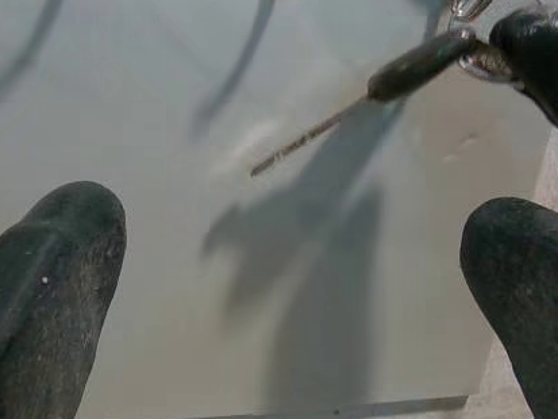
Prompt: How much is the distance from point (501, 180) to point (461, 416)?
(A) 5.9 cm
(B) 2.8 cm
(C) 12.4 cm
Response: C

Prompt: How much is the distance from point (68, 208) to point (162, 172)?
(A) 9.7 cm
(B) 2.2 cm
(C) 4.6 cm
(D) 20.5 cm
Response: A

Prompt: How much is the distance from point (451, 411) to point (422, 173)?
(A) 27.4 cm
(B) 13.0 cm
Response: B

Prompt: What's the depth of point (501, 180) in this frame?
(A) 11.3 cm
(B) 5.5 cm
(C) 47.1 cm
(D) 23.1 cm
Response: D

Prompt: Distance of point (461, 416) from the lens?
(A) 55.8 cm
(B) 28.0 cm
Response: B

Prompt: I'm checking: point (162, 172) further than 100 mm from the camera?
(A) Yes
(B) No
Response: A

